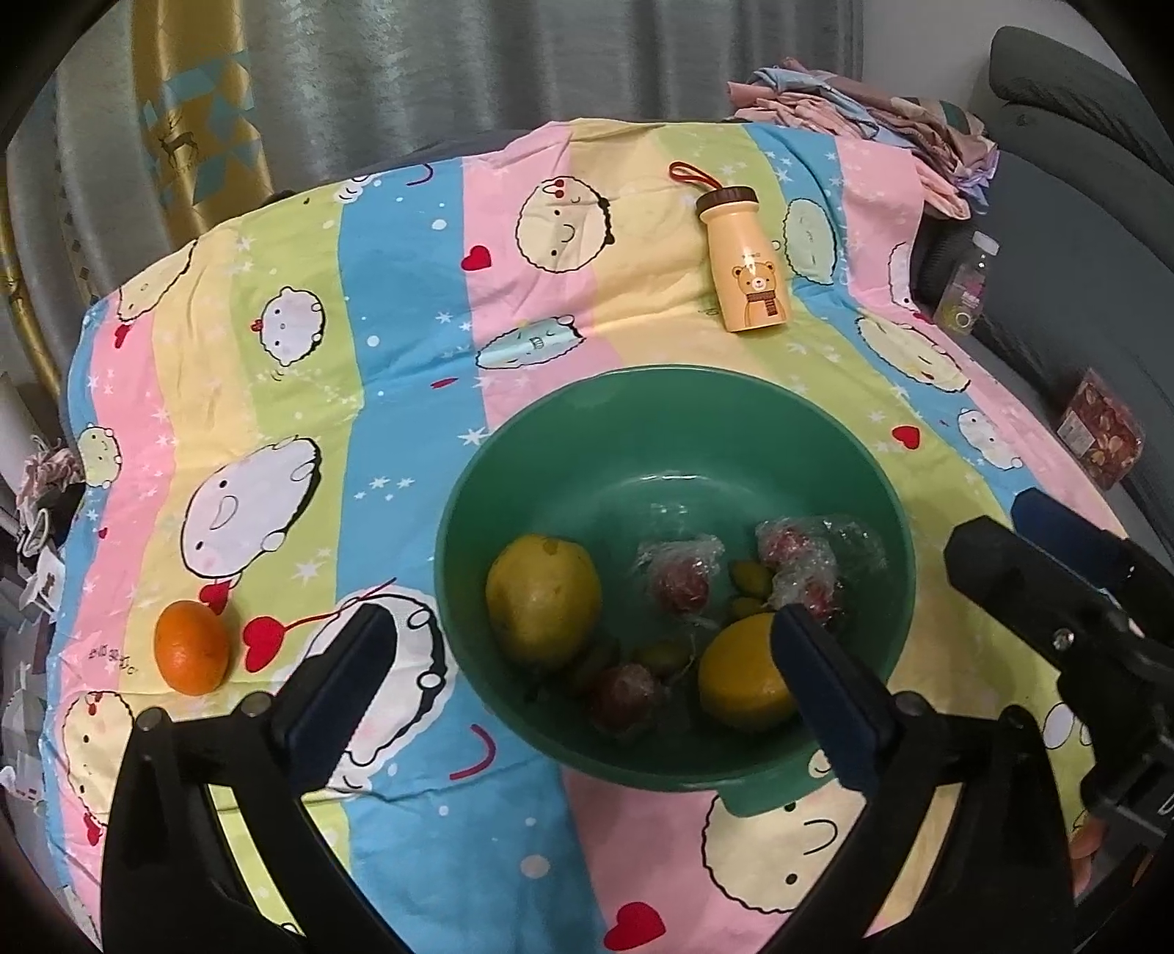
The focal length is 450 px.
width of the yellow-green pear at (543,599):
5.5 cm
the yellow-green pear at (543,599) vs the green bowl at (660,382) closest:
the yellow-green pear
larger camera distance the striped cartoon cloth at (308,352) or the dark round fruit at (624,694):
the striped cartoon cloth
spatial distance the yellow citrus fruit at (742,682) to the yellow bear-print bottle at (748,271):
34.7 cm
